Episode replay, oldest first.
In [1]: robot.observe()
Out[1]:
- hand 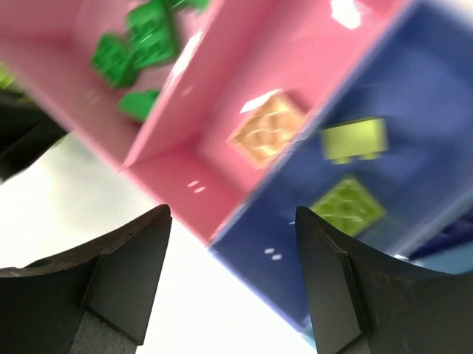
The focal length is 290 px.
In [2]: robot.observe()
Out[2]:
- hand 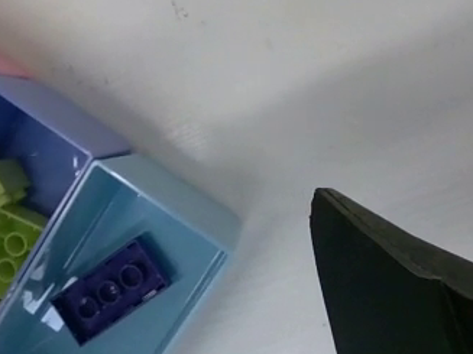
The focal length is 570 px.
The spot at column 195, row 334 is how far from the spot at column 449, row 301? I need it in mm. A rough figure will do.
256
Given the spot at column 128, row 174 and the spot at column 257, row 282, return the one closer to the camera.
spot at column 128, row 174
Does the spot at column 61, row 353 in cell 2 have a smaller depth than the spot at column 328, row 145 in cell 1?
nope
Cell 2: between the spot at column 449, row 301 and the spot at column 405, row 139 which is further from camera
spot at column 405, row 139
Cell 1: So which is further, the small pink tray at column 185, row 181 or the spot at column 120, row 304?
small pink tray at column 185, row 181
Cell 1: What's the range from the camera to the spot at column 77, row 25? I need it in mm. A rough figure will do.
246
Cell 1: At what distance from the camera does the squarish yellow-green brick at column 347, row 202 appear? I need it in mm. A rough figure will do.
197
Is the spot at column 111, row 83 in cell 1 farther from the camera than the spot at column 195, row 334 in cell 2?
nope
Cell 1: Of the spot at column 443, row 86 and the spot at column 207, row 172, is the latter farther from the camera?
yep
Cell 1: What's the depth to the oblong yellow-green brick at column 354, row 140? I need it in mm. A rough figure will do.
184
